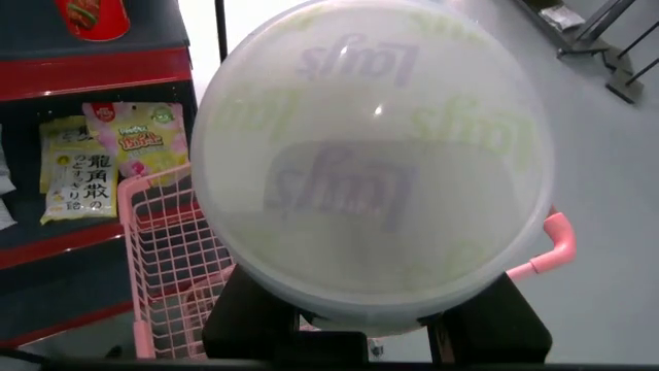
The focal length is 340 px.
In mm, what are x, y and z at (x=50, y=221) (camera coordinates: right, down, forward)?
(-577, 64, 699)

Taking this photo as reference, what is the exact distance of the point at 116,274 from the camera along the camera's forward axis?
103.7cm

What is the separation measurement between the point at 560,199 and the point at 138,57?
6.323ft

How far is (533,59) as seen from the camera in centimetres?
228.5

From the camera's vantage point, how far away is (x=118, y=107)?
25.59 inches

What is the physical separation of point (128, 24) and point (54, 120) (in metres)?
0.546

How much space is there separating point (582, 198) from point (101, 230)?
2104 millimetres

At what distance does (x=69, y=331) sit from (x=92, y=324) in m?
0.059

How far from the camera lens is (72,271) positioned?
1.017m

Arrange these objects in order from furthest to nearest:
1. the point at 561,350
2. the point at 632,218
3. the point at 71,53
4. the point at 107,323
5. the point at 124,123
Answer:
the point at 632,218 > the point at 561,350 > the point at 107,323 > the point at 124,123 > the point at 71,53

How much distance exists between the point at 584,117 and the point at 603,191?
1.747 ft

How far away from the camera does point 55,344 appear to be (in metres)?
1.003

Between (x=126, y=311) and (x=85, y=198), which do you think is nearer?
(x=85, y=198)

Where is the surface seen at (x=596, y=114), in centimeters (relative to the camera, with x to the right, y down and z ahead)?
(169.8, -47.7, 213.9)

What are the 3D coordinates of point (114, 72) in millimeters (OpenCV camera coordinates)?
(-276, -151, 433)

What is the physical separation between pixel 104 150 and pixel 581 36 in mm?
3119

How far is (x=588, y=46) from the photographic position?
245.8 cm

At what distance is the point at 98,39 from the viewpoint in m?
0.416

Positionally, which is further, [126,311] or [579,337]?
[579,337]

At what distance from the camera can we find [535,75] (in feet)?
7.213

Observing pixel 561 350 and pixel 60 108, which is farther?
pixel 561 350

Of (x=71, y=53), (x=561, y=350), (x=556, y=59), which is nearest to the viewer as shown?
(x=71, y=53)

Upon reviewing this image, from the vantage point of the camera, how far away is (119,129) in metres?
0.664
